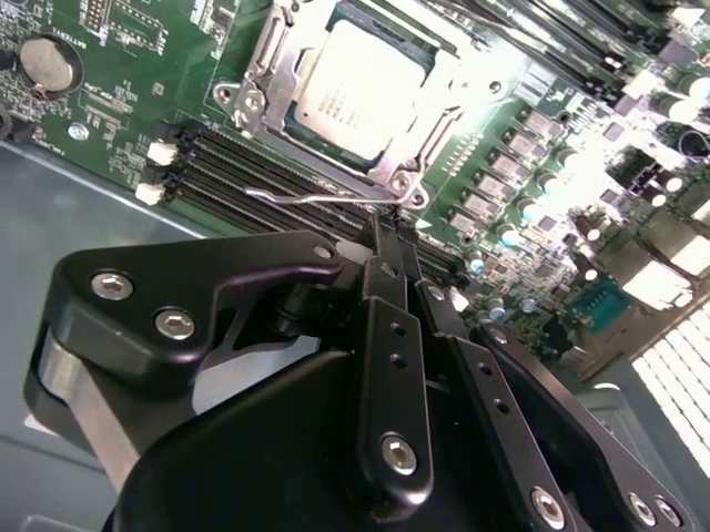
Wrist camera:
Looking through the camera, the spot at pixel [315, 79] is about 17 cm away.
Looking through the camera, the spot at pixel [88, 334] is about 7 cm away.
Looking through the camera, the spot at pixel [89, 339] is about 7 cm away.
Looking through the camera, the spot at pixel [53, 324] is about 7 cm away.
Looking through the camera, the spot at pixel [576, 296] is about 22 cm away.
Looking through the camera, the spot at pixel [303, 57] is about 17 cm away.
